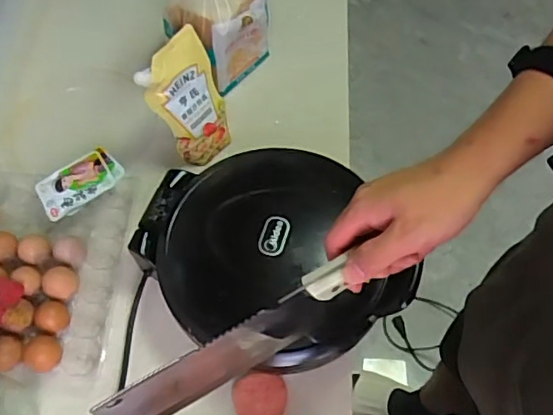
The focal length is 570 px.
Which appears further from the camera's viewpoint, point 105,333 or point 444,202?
point 105,333

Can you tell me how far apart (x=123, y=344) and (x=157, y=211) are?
17.6 cm

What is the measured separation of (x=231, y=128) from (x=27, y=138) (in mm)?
324

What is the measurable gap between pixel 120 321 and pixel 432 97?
5.277 feet

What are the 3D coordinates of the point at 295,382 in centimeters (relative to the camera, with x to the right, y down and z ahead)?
(2.2, 20.6, 67.0)

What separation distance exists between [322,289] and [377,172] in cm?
151.2

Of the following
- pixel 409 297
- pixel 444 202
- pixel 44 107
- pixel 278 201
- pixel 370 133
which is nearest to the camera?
pixel 444 202

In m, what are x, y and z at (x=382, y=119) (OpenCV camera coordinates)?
(0.363, -0.300, 1.941)

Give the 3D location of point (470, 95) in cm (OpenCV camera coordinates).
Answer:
(68.0, -39.3, 200.0)

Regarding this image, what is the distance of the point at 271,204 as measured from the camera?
68.5cm

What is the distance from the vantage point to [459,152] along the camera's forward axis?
422mm

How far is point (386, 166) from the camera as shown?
1.936 meters

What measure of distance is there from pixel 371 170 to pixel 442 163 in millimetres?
1497

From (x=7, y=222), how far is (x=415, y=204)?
629 millimetres

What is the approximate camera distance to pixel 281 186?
70.2 centimetres

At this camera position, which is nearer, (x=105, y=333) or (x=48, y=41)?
(x=105, y=333)

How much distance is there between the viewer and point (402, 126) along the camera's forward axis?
6.383 ft

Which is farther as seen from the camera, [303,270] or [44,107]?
[44,107]

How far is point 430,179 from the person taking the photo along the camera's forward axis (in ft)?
1.365

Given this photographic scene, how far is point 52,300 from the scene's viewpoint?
711 millimetres

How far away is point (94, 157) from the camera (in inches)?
31.58

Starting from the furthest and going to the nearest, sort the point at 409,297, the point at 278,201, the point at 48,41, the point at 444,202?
the point at 48,41
the point at 278,201
the point at 409,297
the point at 444,202

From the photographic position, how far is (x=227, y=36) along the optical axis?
0.818 metres
